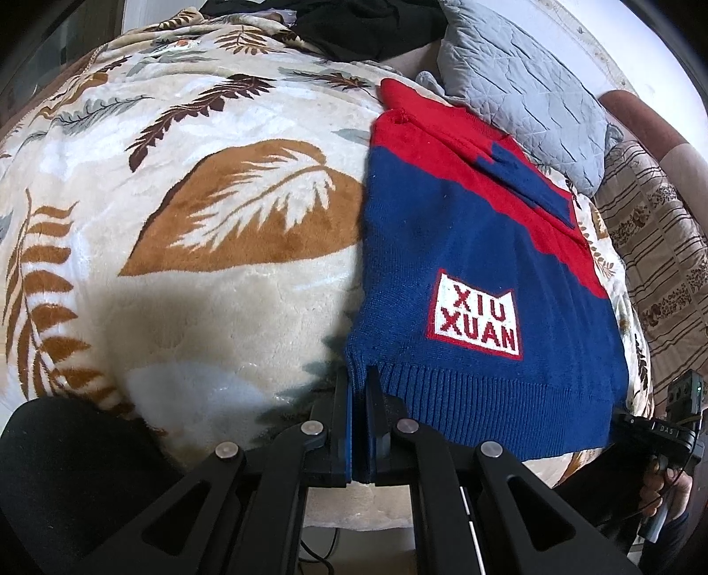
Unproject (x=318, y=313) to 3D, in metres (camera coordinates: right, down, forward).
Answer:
(-0.016, 0.005, 0.128)

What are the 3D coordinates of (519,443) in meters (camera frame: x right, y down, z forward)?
(0.107, 0.089, 0.134)

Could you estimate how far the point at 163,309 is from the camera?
101 mm

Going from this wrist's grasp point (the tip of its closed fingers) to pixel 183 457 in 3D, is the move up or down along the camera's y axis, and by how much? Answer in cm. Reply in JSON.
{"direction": "down", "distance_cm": 3.0}

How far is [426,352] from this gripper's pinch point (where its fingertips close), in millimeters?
39

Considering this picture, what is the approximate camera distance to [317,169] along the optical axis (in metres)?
0.172

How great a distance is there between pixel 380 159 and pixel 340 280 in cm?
13.1

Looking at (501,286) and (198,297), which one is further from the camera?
(501,286)

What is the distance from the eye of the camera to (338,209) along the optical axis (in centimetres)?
16.3

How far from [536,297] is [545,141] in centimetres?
48.8

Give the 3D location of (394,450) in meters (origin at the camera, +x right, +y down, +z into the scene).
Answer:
(0.012, 0.044, 0.072)

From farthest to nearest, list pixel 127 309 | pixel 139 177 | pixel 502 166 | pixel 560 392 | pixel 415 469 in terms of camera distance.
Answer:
pixel 502 166 → pixel 560 392 → pixel 139 177 → pixel 127 309 → pixel 415 469

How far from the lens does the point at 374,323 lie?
0.128 metres

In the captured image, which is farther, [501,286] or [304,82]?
[304,82]

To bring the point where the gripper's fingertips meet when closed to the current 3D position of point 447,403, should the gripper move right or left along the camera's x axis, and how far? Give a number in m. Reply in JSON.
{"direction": "right", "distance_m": 0.048}

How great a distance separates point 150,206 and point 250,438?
0.136 meters

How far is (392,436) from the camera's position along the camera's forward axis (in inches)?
3.00

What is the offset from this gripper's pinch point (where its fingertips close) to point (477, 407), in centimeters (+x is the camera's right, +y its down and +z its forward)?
(6.9, 2.3, 0.1)

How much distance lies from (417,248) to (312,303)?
0.075m

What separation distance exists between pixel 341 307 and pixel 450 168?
0.208 metres

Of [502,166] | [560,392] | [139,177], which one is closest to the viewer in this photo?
[139,177]

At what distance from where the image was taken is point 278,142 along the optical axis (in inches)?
6.83

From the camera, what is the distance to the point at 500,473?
55mm

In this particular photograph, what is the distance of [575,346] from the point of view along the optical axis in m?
0.191

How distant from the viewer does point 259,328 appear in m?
0.115

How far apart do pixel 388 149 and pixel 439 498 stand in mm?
251

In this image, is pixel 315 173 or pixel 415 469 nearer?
pixel 415 469
